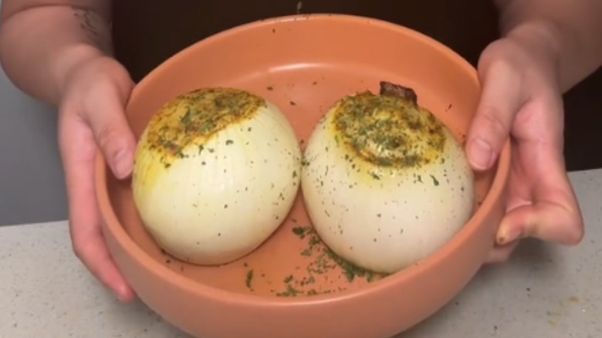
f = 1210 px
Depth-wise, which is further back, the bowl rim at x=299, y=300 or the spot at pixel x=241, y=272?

the spot at pixel x=241, y=272

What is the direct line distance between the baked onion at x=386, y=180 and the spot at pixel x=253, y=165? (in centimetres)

8.0cm

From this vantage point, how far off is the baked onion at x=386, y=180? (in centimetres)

68.6cm

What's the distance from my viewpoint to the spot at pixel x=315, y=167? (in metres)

0.719m

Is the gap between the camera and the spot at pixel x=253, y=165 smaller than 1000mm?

yes

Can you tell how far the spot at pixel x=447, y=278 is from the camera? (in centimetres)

66.5cm

